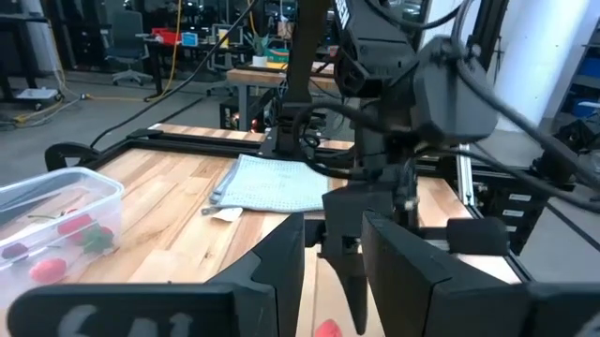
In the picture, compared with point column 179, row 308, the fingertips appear higher.
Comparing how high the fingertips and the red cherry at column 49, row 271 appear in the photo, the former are higher.
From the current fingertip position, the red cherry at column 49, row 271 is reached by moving 0.29 meters to the left, 0.16 meters down and 0.18 meters forward.
